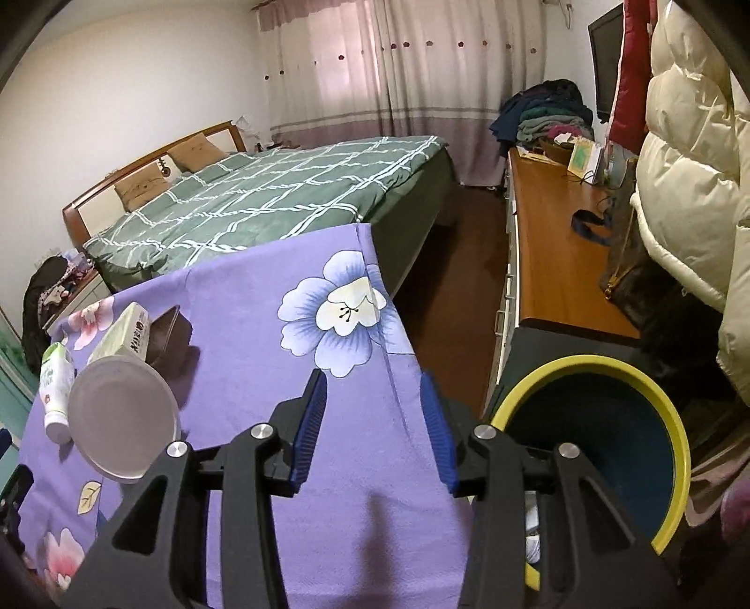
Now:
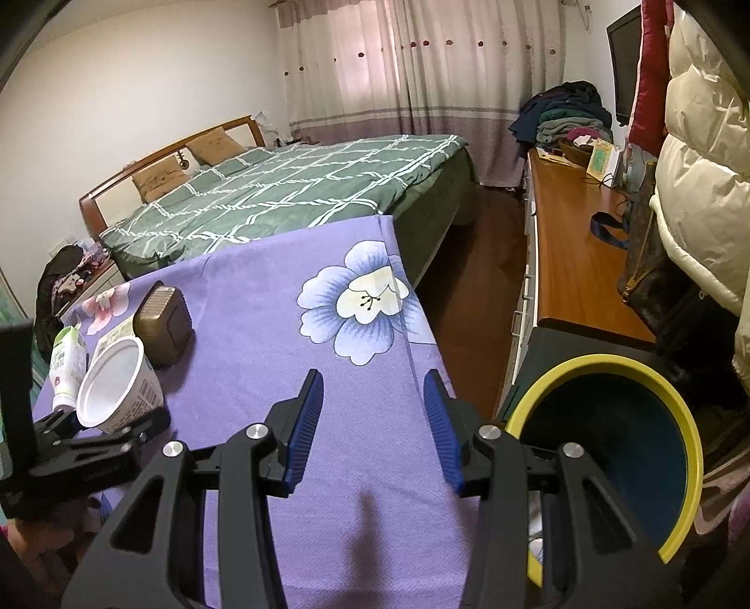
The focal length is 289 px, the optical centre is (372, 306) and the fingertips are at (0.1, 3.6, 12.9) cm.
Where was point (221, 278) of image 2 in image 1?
[204, 291]
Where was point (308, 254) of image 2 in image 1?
[288, 265]
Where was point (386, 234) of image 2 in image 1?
[364, 243]
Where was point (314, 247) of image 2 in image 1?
[293, 258]
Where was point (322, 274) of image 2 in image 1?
[301, 286]
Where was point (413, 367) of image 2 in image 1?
[392, 378]
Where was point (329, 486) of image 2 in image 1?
[319, 495]
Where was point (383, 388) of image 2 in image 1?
[365, 399]
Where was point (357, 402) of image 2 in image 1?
[341, 414]
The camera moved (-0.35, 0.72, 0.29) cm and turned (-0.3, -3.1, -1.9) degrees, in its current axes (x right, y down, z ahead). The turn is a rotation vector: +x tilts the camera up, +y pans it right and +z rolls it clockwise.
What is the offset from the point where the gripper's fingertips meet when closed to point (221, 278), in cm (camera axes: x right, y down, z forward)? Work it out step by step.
Same point in image 1: (204, 291)
Lens distortion: too large to triangulate
Depth by eye ≈ 30.7 cm
Right of the camera ≈ -17.7 cm
Down from the camera ≈ -3.3 cm
Offset = (right, down, depth) - fingertips = (-17.7, -3.3, 30.7) - (0.1, 3.6, 12.9) = (-17.8, -6.9, 17.8) cm
Would closing now pinch that exact spot? no
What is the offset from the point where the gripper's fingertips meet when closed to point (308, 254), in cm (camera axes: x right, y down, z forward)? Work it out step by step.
Same point in image 1: (288, 265)
Lens distortion: small
With the camera's turn undone = (288, 265) rotated by (0.3, 3.1, 1.9) degrees = (306, 262)
Shift in y = 262 - 254 = 8 px, too small to triangulate
Depth by eye ≈ 30.4 cm
Right of the camera ≈ -6.9 cm
Down from the camera ≈ -5.6 cm
Offset = (right, down, depth) - fingertips = (-6.9, -5.6, 30.4) - (0.1, 3.6, 12.9) = (-7.0, -9.2, 17.5) cm
Would closing now pinch that exact spot? no
